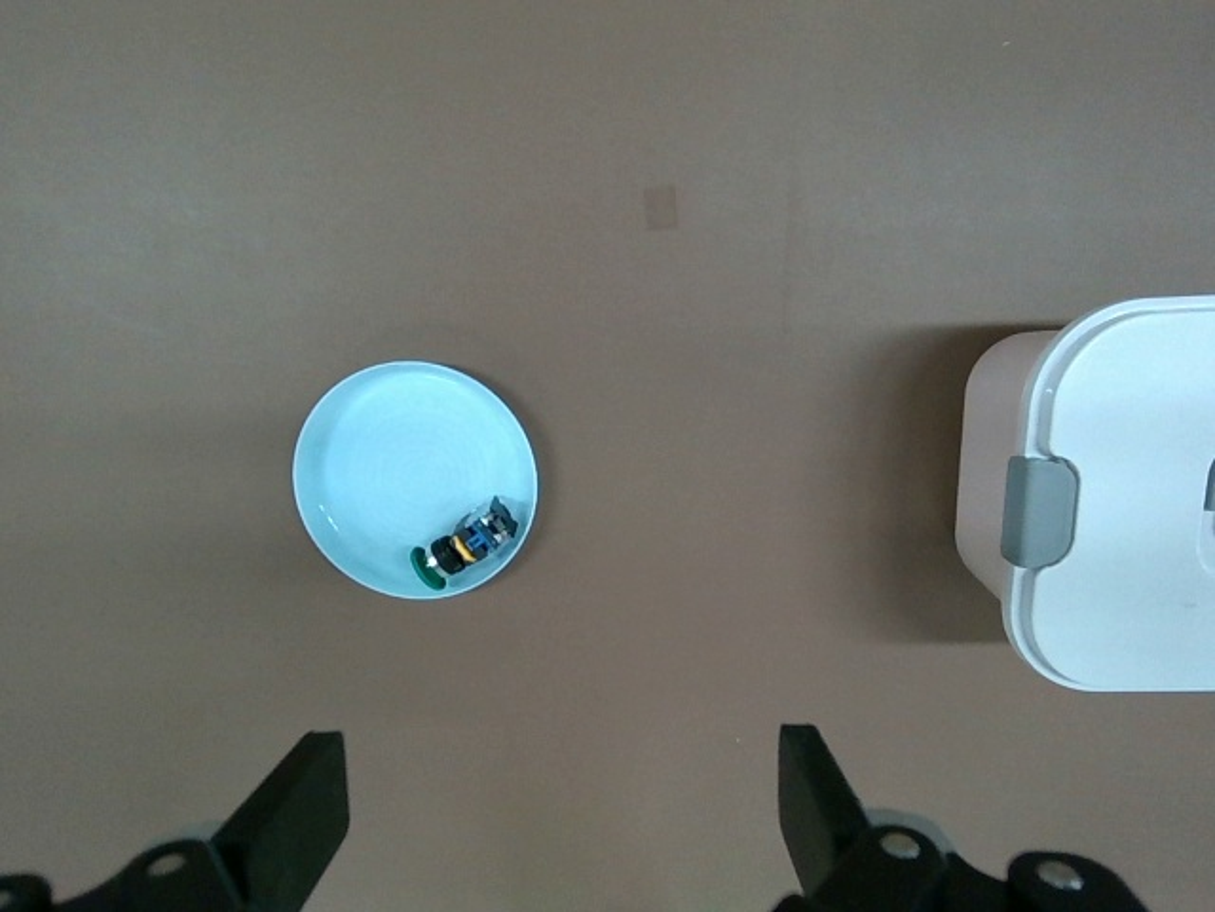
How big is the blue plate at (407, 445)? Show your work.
Physical span ≈ 18.2 cm
Edge pixels: (299, 441), (531, 519)
Apparent span = √((531 − 299)² + (519 − 441)²) = 245 px
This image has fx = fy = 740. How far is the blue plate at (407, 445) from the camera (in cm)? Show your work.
Distance = focal length × physical span ÷ apparent span = 740 × 18.2 ÷ 245 = 55.0 cm
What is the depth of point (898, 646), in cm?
59.6
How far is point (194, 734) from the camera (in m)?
0.613
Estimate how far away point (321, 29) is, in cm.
50.2
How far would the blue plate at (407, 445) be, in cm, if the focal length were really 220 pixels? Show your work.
Distance = focal length × physical span ÷ apparent span = 220 × 18.2 ÷ 245 = 16.3 cm
